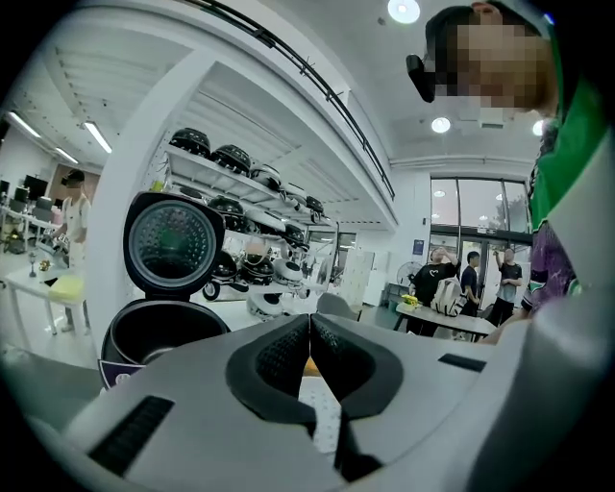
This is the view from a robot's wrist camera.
camera to the spot at 273,138 distance pls
Give it in metres. Return JSON.
=> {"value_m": 1.87}
Distance from the spot at 299,111 to the spot at 352,118? Give it in metres. Return JSON.
=> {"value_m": 1.83}
From where the camera sits, does the spot at 363,224 lie nearer than the spot at 299,111? Return JSON.
=> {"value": false}
How far away does the spot at 395,311 sit from the point where this was shot? Give it in metres. Return JSON.
=> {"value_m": 3.52}
